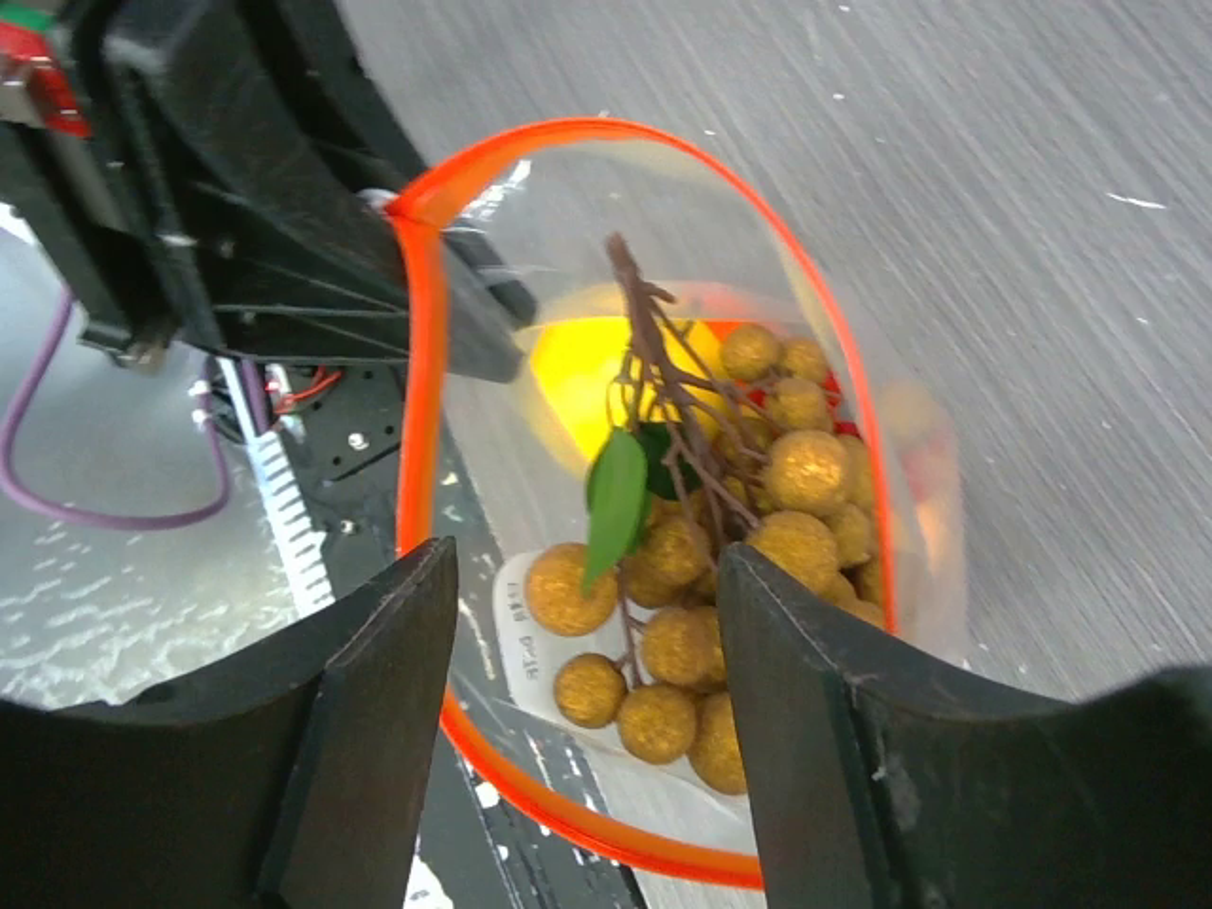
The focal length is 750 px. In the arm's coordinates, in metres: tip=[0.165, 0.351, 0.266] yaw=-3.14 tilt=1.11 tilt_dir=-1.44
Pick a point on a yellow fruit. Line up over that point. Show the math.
Yellow fruit: pixel (591, 690)
Where the gripper would land: (646, 574)
Gap right in the image ≈ -0.015 m
Gap up in the image ≈ -0.031 m
Image right, in the arm's axes = (cos(yaw), sin(yaw)) = (cos(-3.14), sin(-3.14)) = (-1.000, -0.002)
Image up, in the arm's axes = (-sin(yaw), cos(yaw)) = (0.002, -1.000)
Move = gap right × image right + gap up × image up = -0.015 × (-1.000, -0.002) + (-0.031) × (0.002, -1.000) = (0.015, 0.031) m
New position = tip + move = (0.165, 0.351) + (0.015, 0.031) = (0.180, 0.382) m
Distance to move = √(0.015² + 0.031²) = 0.034 m
Already lined up (within 0.02 m)? 0.034 ≥ 0.02, so no
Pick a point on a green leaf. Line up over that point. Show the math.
Green leaf: pixel (616, 493)
Where the gripper would land: (646, 574)
Gap right in the image ≈ -0.005 m
Gap up in the image ≈ 0.020 m
Image right, in the arm's axes = (cos(yaw), sin(yaw)) = (cos(-3.14), sin(-3.14)) = (-1.000, -0.002)
Image up, in the arm's axes = (-sin(yaw), cos(yaw)) = (0.002, -1.000)
Move = gap right × image right + gap up × image up = -0.005 × (-1.000, -0.002) + 0.020 × (0.002, -1.000) = (0.005, -0.020) m
New position = tip + move = (0.165, 0.351) + (0.005, -0.020) = (0.170, 0.331) m
Distance to move = √(0.005² + (-0.020)²) = 0.021 m
Already lined up (within 0.02 m)? 0.021 ≥ 0.02, so no
